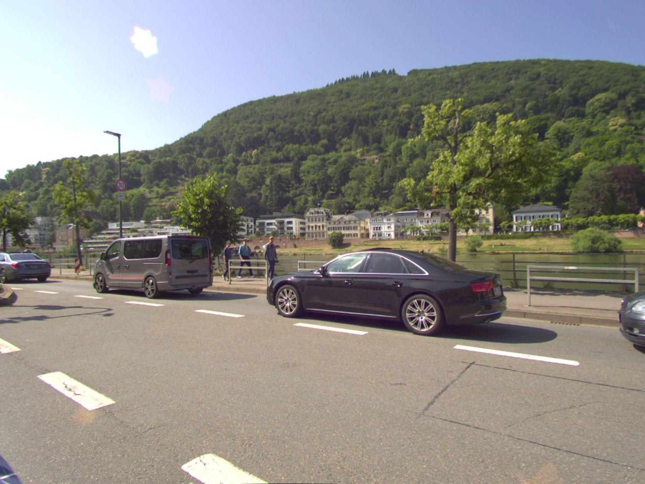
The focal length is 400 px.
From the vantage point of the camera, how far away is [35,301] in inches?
454

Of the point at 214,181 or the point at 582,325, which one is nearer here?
the point at 582,325

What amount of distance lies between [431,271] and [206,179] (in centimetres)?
1407

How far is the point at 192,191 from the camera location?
1894 cm

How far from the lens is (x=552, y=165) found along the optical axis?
11717 mm

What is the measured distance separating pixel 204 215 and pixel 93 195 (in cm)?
1195

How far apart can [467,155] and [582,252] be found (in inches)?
165

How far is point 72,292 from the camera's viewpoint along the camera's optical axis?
48.7 feet

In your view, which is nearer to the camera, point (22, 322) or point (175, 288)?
point (22, 322)

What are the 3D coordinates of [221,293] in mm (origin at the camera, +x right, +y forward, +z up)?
(-3685, 14344, -1801)

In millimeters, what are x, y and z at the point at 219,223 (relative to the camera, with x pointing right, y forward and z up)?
(-4917, 18768, 851)

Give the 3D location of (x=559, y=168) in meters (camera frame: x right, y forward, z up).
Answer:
(6.52, 11.60, 1.98)

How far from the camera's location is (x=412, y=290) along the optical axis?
23.7 feet

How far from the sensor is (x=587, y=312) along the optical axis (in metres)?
8.83

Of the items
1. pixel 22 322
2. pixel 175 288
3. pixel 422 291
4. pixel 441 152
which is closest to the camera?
pixel 422 291

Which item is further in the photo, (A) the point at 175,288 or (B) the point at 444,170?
(B) the point at 444,170

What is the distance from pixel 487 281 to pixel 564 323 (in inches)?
119

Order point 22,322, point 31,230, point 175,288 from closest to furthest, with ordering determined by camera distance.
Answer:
1. point 22,322
2. point 175,288
3. point 31,230

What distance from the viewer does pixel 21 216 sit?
3211 centimetres

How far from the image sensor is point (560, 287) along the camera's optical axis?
12.4 m

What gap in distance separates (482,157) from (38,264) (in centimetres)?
1989

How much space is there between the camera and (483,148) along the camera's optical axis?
11427mm

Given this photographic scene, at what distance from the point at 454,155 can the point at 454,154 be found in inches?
27.0
